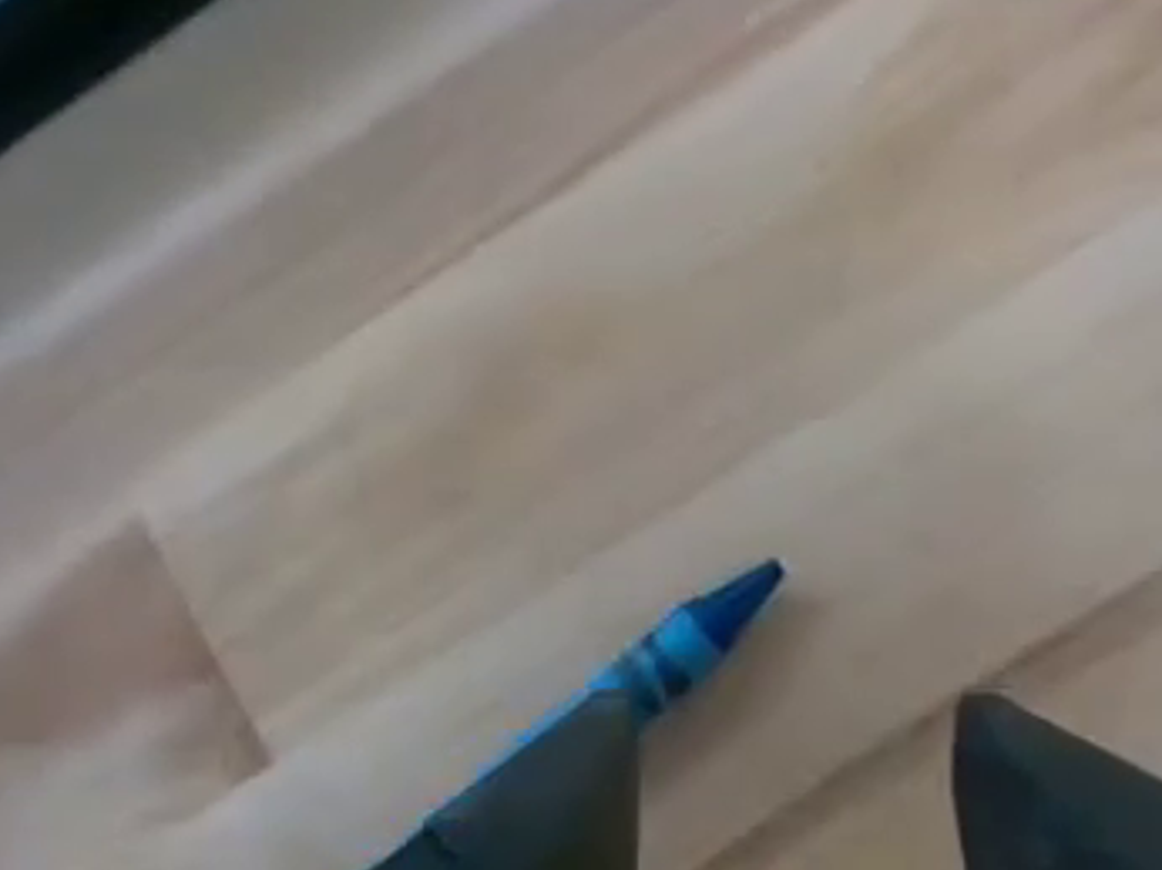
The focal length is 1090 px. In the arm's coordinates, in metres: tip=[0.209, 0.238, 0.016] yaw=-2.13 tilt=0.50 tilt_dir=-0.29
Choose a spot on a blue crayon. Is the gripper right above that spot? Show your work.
Blue crayon: at (686, 646)
Spot straight below the gripper: (812, 733)
Offset right in the picture ~ -0.014 m
Offset up in the picture ~ 0.010 m
Picture right, in the arm's axes = (cos(yaw), sin(yaw)) = (cos(-2.13), sin(-2.13)) = (-0.531, -0.848)
Picture up, in the arm's axes = (-sin(yaw), cos(yaw)) = (0.848, -0.531)
Move = offset right * picture right + offset up * picture up = -0.014 * (-0.531, -0.848) + 0.010 * (0.848, -0.531) = (0.016, 0.007) m
Goal = tip + move = (0.209, 0.238) + (0.016, 0.007) = (0.225, 0.245) m
Distance to move = sqrt(0.016**2 + 0.007**2) = 0.017 m
Lined up (within 0.02 m)? 0.017 < 0.02, so yes
